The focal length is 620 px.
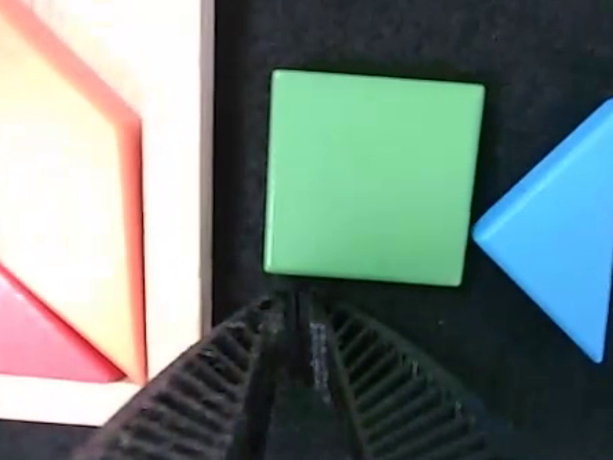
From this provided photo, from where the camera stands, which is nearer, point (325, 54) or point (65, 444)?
point (325, 54)

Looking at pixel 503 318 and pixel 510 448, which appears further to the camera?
pixel 503 318

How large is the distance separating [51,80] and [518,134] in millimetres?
83

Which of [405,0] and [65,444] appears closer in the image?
[405,0]

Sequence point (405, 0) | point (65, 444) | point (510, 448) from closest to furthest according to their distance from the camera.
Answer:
1. point (510, 448)
2. point (405, 0)
3. point (65, 444)

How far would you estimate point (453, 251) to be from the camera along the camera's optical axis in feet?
0.368

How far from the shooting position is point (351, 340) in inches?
4.50

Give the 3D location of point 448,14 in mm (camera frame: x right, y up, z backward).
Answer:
(25, 39, -111)

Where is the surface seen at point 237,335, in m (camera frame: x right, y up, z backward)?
(-0.012, -0.019, -0.114)

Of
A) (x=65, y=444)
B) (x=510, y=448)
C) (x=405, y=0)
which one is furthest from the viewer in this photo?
(x=65, y=444)

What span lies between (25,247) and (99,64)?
0.117 feet

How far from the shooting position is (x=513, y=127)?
0.115 meters

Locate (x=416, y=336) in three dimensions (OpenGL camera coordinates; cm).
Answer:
(2.3, -2.2, -12.7)

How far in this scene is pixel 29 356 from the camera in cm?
12.1

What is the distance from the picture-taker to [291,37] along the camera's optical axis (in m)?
0.115

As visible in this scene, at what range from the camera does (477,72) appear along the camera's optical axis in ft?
0.370

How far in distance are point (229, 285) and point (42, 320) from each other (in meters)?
0.034

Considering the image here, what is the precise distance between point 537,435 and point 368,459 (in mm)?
60

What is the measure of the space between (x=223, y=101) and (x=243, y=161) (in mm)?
12

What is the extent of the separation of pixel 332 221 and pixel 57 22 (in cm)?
6.1

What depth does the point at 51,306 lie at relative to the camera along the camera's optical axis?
120 mm

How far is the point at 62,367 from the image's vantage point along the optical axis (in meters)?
0.121

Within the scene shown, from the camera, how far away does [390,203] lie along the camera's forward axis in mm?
111
